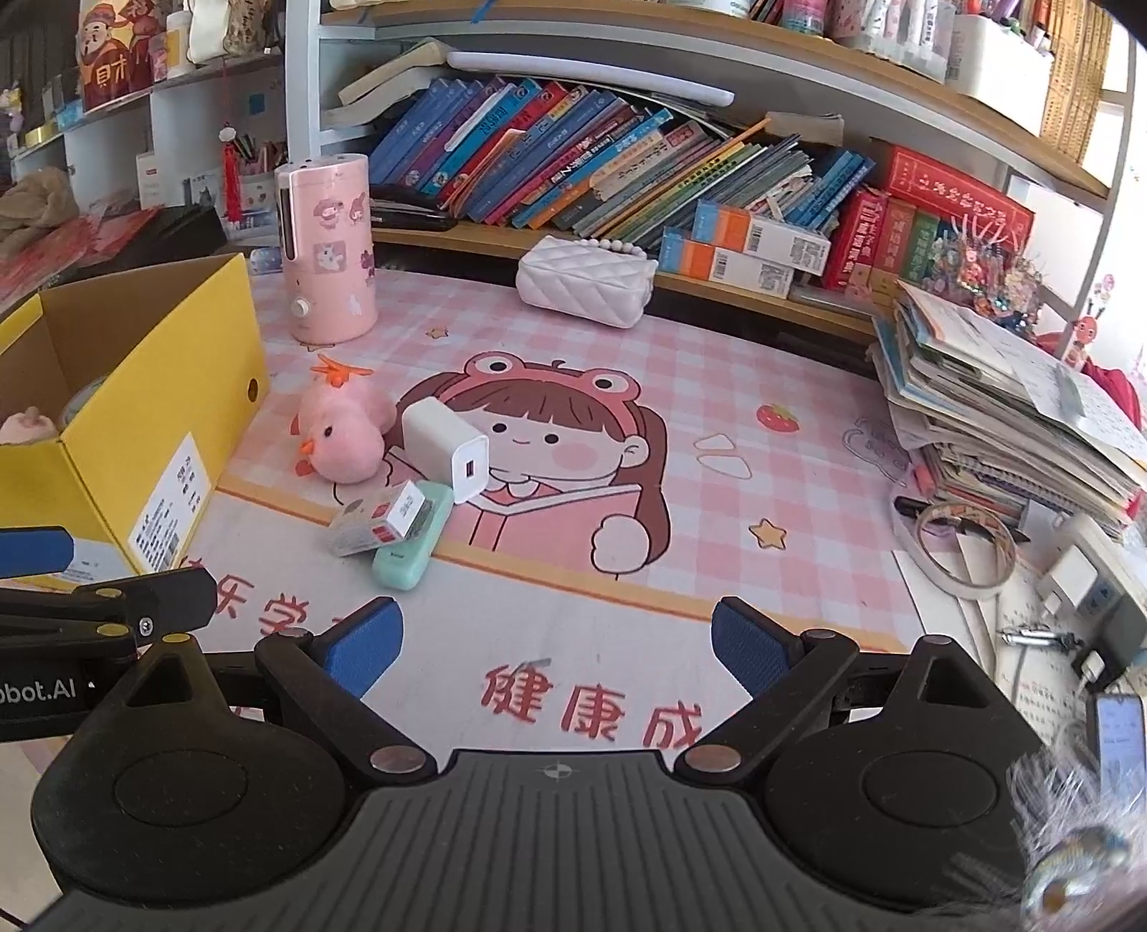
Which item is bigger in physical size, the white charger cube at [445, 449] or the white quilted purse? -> The white quilted purse
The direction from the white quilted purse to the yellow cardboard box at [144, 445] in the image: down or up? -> Down
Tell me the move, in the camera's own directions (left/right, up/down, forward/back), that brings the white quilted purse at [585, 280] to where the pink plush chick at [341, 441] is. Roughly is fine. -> Left: 152 millimetres, down: 159 millimetres, back: 175 millimetres
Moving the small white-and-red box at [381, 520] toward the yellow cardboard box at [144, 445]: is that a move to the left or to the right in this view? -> Left
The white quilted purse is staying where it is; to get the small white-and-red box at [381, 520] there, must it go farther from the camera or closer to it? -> Farther
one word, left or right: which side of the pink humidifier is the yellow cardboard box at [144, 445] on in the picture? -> Left
